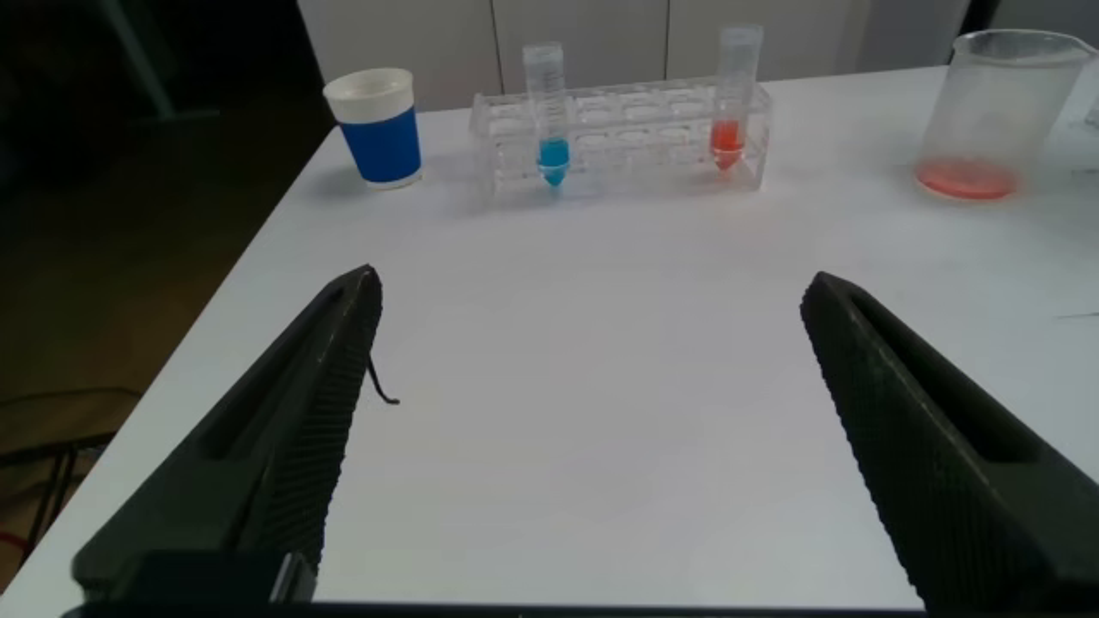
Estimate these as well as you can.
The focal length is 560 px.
If the arm on the image's right takes whichever of the two is further right, which does it take, the blue-pigment tube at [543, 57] or the blue-and-white paper cup? Answer: the blue-pigment tube
If a person looks straight into the lens, is the blue-and-white paper cup on their right side relative to the blue-pigment tube? Answer: yes
